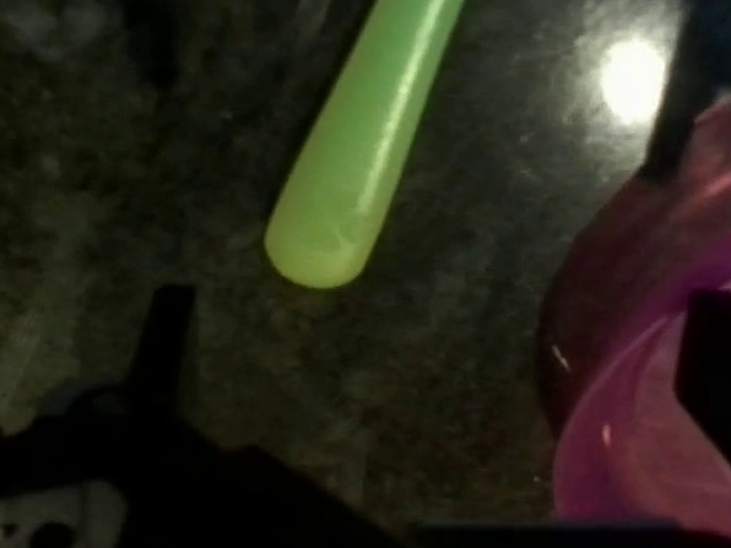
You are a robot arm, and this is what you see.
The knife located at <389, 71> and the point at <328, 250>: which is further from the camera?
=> the point at <328, 250>
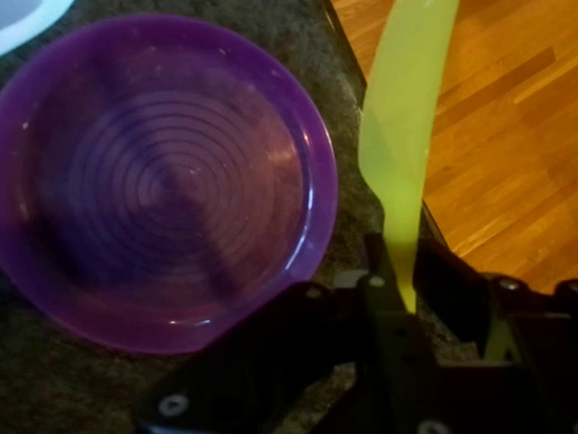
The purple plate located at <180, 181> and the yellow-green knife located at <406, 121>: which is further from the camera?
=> the purple plate
